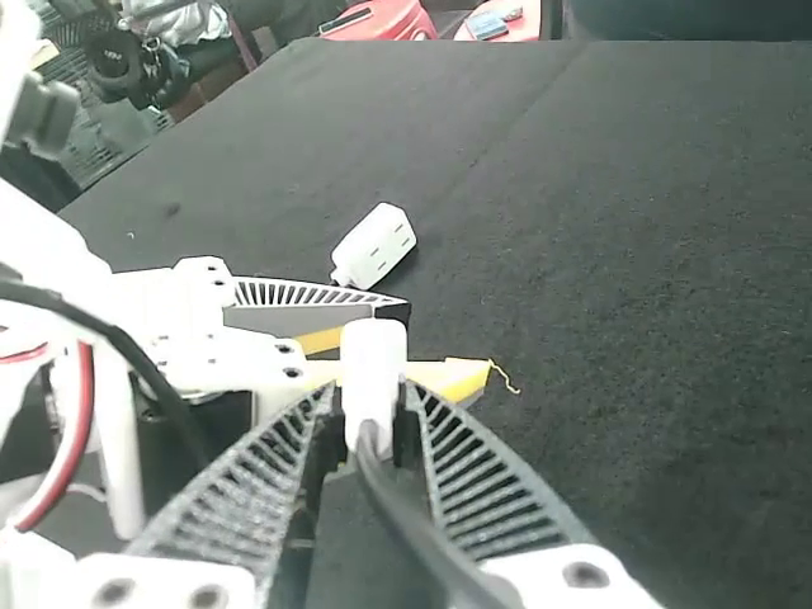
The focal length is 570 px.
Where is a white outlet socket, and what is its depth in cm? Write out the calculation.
Pixel: (377, 245)
Edge pixels: (351, 229), (391, 270)
Size in the image = sqrt((391 - 351)^2 + (270 - 229)^2) = 57 px
True size: about 3.3 cm
Depth = focal length * true size / size in the image = 570 * 3.3 / 57 = 33.0 cm
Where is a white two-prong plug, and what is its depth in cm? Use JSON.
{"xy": [374, 352], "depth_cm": 12.3}
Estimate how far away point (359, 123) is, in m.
0.467
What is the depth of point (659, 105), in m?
0.349
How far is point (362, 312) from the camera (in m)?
0.196
